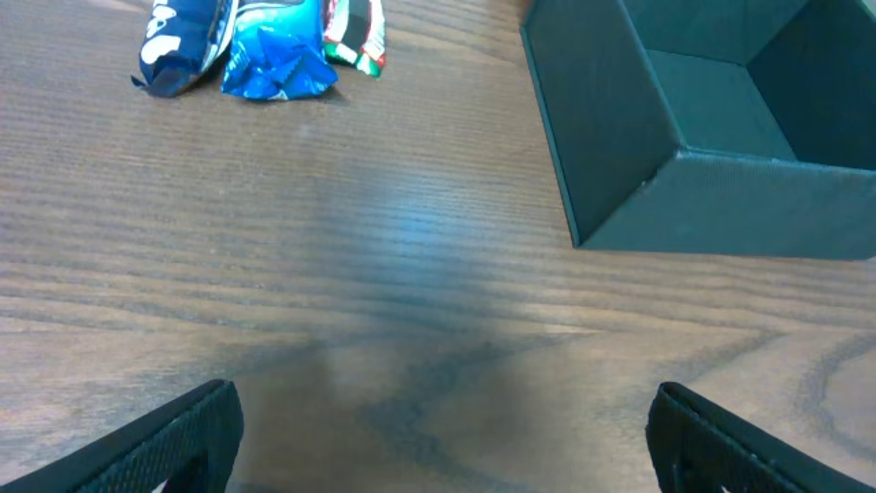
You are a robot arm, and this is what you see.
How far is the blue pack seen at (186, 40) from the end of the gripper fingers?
~20.6 cm
